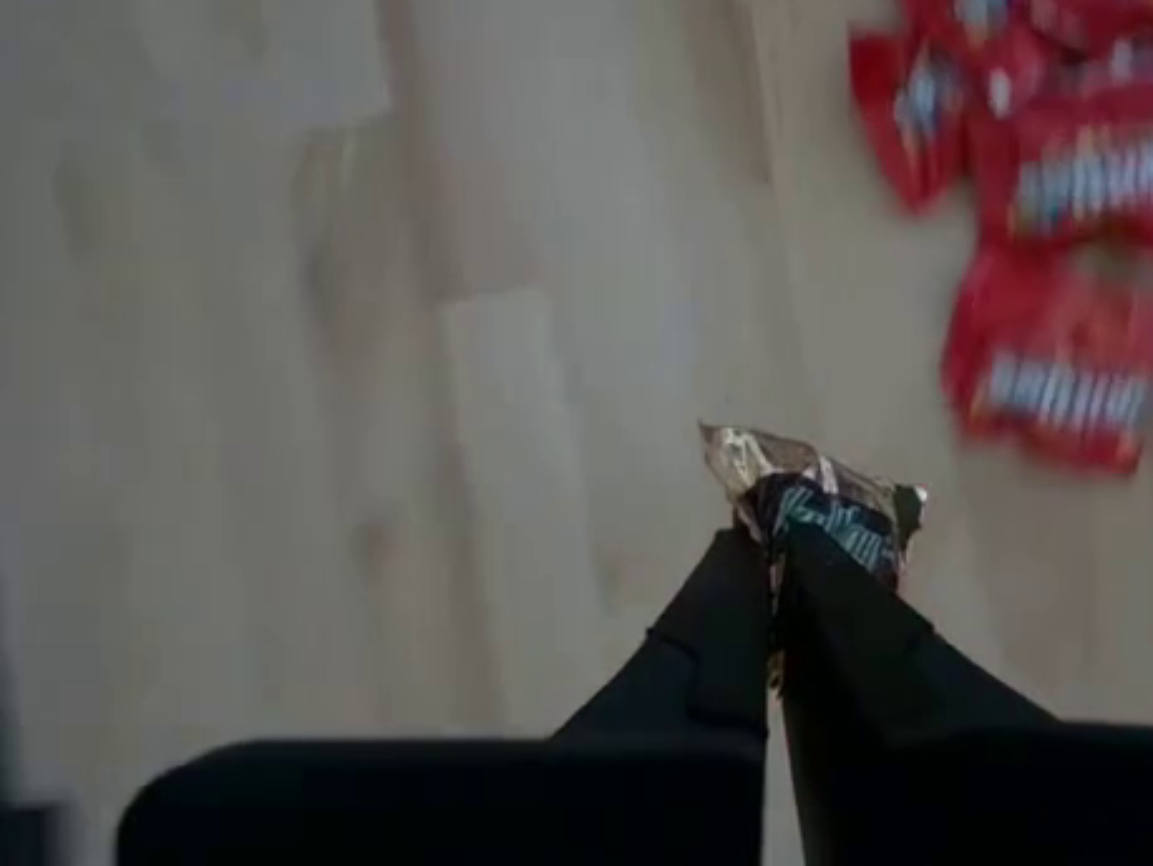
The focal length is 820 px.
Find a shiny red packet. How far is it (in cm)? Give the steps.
Pixel: (1063, 346)
Edges: (1032, 455), (1084, 274)
Apparent size = √((1084 − 1032)² + (455 − 274)²) = 188 px
Actual size ≈ 6.7 cm
Depth = focal length × actual size ÷ apparent size = 820 × 6.7 ÷ 188 = 29.2 cm
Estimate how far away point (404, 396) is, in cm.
31.5
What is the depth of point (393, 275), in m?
0.317
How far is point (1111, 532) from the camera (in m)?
0.301
